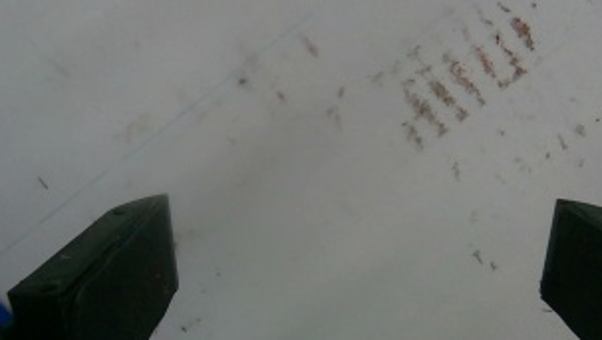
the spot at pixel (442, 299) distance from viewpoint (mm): 211
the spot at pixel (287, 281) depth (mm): 200
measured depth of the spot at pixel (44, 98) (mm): 173
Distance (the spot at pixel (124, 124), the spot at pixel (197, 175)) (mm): 36
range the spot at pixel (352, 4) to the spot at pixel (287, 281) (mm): 125
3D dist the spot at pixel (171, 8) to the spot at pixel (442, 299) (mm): 180
